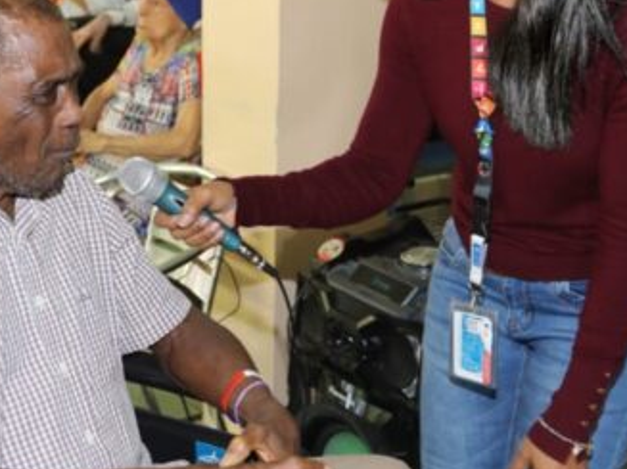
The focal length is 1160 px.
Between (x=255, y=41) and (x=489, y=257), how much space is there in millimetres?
1078

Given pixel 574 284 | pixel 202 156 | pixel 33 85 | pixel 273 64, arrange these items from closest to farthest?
1. pixel 33 85
2. pixel 574 284
3. pixel 273 64
4. pixel 202 156

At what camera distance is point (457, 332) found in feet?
5.72

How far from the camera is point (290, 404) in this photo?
279cm

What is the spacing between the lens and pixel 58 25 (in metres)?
1.41

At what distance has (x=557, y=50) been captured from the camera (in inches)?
57.8

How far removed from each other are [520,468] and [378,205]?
19.1 inches

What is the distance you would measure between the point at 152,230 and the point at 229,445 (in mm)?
1223

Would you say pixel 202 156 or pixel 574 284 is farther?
pixel 202 156

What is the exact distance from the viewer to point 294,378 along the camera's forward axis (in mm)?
2754

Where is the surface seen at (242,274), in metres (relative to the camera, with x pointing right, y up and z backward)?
(-0.18, -0.10, -2.84)

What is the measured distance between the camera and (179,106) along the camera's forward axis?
10.5 ft

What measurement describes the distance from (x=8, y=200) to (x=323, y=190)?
527 millimetres

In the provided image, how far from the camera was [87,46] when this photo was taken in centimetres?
432

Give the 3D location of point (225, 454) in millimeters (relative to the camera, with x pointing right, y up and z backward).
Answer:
(-121, -299, -1595)

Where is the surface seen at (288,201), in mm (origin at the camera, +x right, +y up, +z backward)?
(-40, 52, -1829)

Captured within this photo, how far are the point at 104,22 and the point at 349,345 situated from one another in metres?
2.36

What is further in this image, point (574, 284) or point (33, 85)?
point (574, 284)

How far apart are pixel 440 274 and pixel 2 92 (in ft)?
2.49

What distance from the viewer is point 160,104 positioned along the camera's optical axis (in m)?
3.24

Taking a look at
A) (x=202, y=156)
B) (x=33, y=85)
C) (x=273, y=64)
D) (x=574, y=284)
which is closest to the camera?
(x=33, y=85)

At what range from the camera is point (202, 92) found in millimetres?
2962

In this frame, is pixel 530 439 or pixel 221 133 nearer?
pixel 530 439
